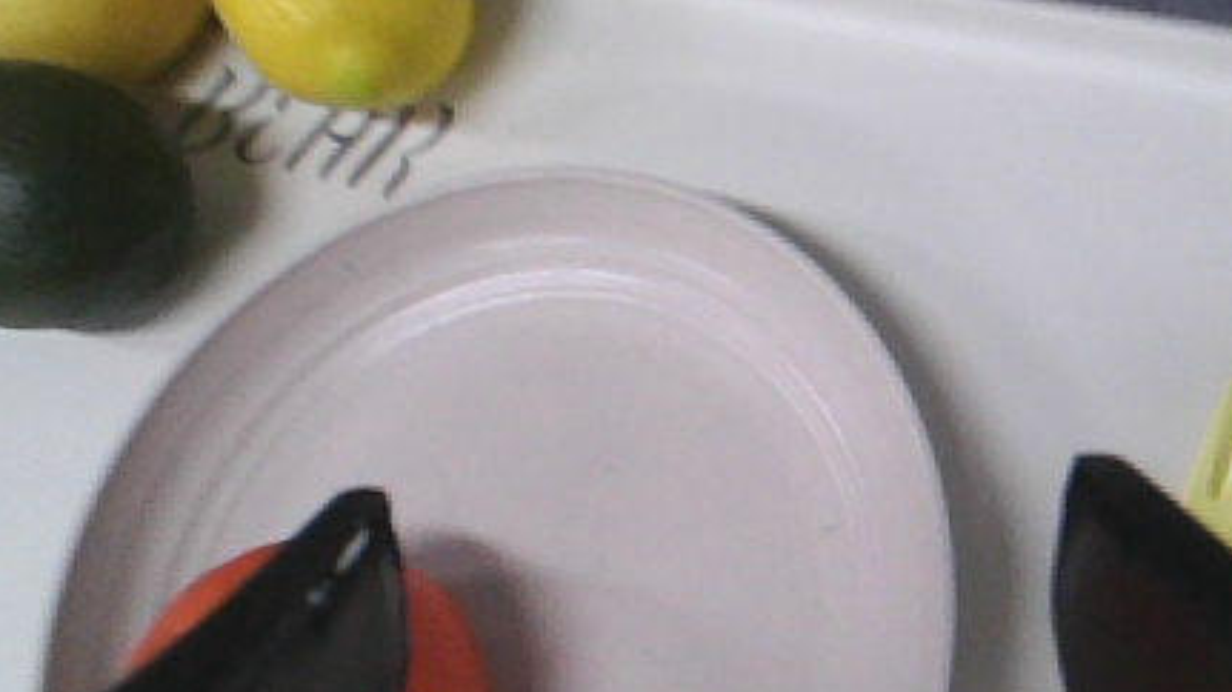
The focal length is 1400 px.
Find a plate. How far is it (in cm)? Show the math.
Pixel: (627, 418)
Endpoints: (81, 541), (947, 541)
Size in the image = 947 - 81 = 866 px
True size: about 19.0 cm
Distance from the camera = focal length * true size / size in the image = 1400 * 19.0 / 866 = 30.7 cm
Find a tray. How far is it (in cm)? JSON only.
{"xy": [1090, 213], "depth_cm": 31.6}
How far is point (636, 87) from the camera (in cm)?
36.6
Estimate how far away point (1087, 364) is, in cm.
30.1
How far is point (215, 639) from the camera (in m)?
0.09
